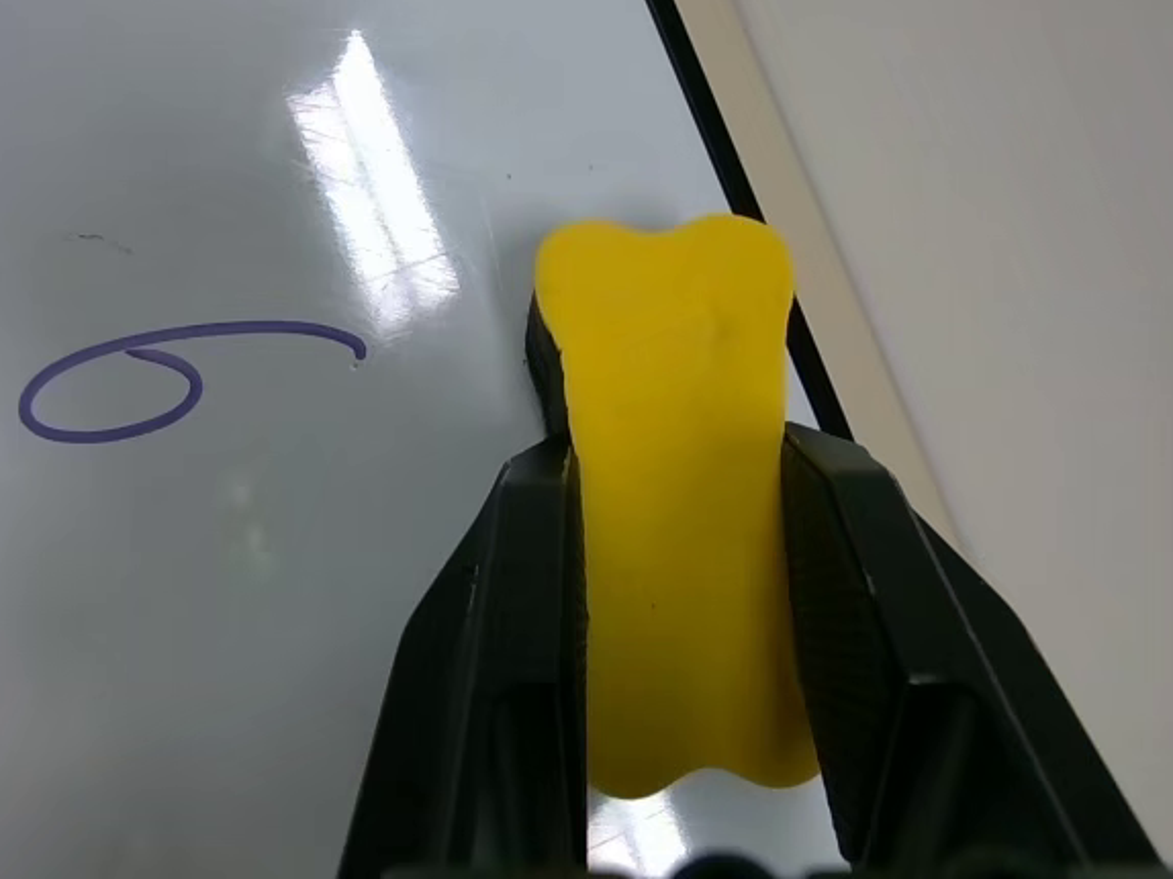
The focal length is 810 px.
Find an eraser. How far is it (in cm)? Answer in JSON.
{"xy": [687, 514], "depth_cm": 9.1}
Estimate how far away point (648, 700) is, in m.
0.086
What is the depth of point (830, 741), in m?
0.075
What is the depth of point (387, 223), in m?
0.114
